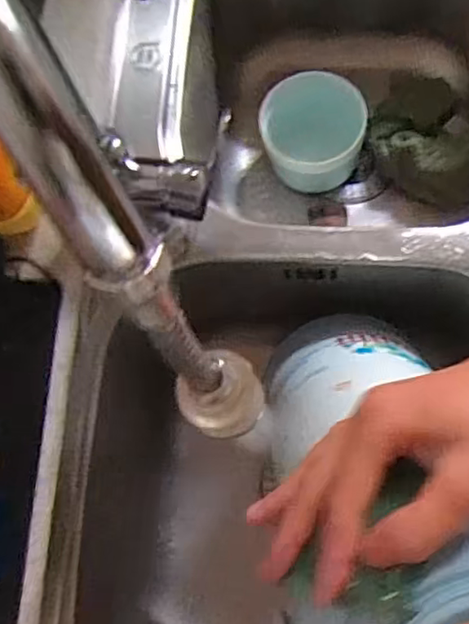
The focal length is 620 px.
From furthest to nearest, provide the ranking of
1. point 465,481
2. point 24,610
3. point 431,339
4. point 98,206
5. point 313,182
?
point 313,182
point 431,339
point 24,610
point 465,481
point 98,206

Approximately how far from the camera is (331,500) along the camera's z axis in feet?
0.873

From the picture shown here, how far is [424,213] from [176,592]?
0.457 m

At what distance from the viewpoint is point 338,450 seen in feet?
0.884

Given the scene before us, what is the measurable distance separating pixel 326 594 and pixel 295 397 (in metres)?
0.210

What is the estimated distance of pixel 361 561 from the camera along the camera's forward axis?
10.11 inches

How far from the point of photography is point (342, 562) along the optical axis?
0.849ft

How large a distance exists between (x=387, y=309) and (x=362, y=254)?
0.322 ft

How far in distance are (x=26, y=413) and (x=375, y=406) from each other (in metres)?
0.256

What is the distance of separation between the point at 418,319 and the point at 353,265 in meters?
0.108

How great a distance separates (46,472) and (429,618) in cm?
29.0

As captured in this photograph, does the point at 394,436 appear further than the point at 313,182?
No

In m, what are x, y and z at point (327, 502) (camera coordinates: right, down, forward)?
(0.041, 0.084, 0.267)

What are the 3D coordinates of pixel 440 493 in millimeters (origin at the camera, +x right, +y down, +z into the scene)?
(82, 73, 239)

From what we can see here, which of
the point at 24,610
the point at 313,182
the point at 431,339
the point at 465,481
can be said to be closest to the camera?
the point at 465,481

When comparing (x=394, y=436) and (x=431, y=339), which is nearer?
(x=394, y=436)

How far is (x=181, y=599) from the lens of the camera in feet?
1.909

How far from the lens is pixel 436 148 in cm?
61.5

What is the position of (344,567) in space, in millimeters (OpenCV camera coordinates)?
(47, 109, 258)

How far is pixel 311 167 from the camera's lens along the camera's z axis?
62.1 cm

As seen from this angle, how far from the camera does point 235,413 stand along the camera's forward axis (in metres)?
0.308

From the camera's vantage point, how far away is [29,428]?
0.428 meters

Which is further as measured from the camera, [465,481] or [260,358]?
[260,358]
